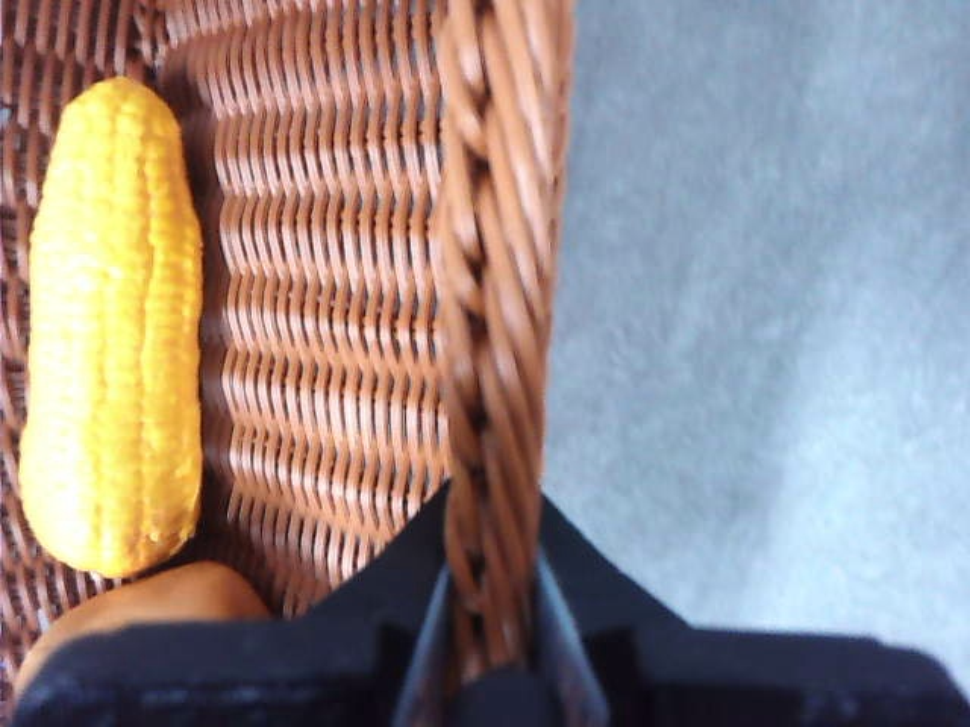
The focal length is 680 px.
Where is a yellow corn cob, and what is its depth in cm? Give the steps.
Pixel: (109, 446)
Endpoints: (105, 574), (128, 79)
Span in pixels = sqrt((128 - 105)^2 + (574 - 79)^2) = 496 px
True span: about 14.3 cm
Depth = focal length * true span / span in pixels = 680 * 14.3 / 496 = 19.6 cm
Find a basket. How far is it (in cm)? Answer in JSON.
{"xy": [375, 143], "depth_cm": 17.9}
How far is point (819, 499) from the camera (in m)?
0.230
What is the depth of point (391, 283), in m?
0.178
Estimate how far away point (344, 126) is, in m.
0.183
